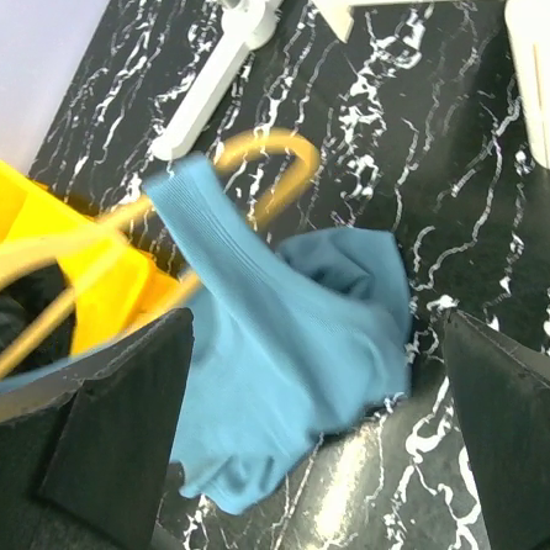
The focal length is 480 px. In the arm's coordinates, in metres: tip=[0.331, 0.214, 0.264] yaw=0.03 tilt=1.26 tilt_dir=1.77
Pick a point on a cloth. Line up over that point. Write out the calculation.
Cloth: pixel (302, 328)
Where the gripper would land: (470, 387)
Gap right in the picture: about -0.091 m
Gap up in the picture: about 0.036 m
Picture right, in the arm's axes = (cos(yaw), sin(yaw)) = (cos(0.03), sin(0.03)) = (1.000, 0.030)
Picture up, in the arm's axes = (-sin(yaw), cos(yaw)) = (-0.030, 1.000)
Move = gap right * picture right + gap up * picture up = -0.091 * (1.000, 0.030) + 0.036 * (-0.030, 1.000) = (-0.092, 0.033) m
New position = tip + move = (0.331, 0.214) + (-0.092, 0.033) = (0.239, 0.247) m
Length of the move = sqrt((-0.092)^2 + 0.033^2) = 0.098 m
Lined up before moving (within 0.02 m)? 0.098 >= 0.02, so no
